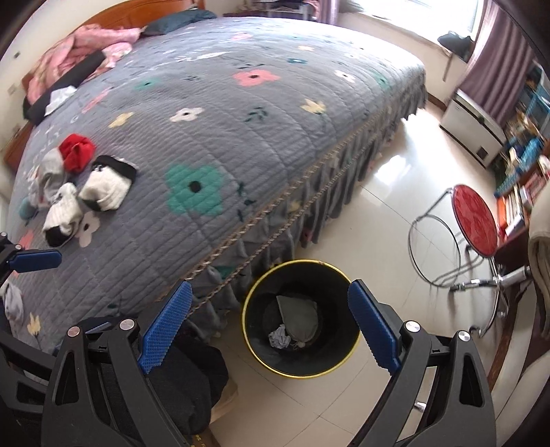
Estimate the extra distance from the camera to the surface at [376, 63] compared with the surface at [199, 194]. Give it in centimeters. Roughly is fine. Reply in plain English. -> It's 25 cm deeper.
For my depth test, please say which of the surface at [279, 67] and the surface at [279, 309] is the farther object. Reply in plain English. -> It would be the surface at [279, 309].
Checking: how far is the surface at [202, 148] from my camera right now in centimeters? Roughly is fine. Reply in plain English. -> 26 cm from the camera.
